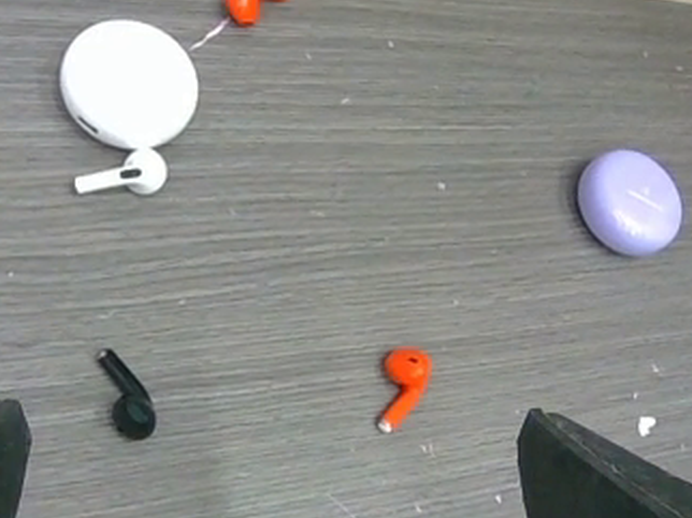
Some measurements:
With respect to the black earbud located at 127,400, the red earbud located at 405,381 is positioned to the right in the frame.
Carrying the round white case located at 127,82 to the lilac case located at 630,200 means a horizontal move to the right in the frame.
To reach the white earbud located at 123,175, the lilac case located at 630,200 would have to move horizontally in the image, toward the left.
